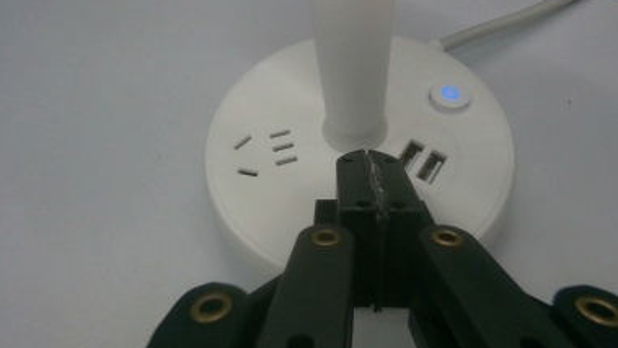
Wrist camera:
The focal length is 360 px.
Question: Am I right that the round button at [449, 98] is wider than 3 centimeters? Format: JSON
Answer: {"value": false}

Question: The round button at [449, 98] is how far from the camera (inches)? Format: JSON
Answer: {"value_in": 5.4}

